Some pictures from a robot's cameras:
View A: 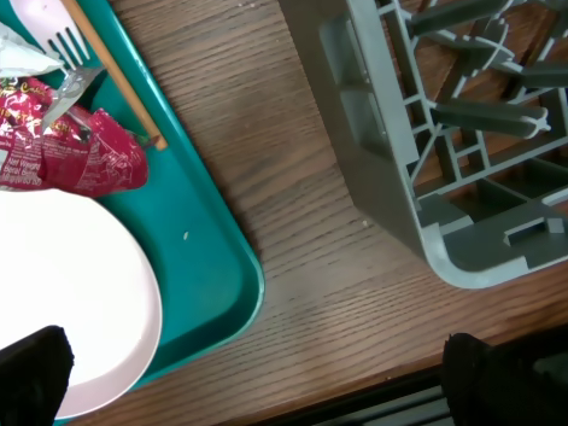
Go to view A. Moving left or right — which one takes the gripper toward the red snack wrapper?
Left.
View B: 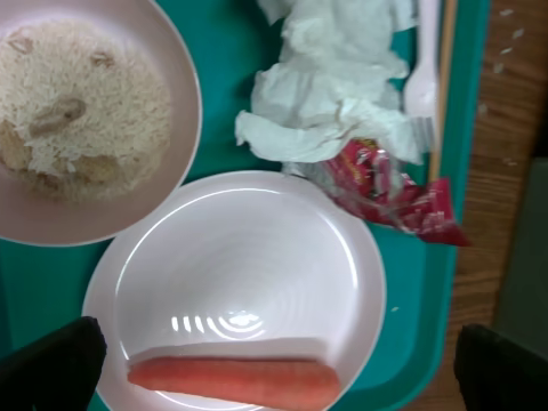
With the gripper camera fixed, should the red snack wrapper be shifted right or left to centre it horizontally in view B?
Left.
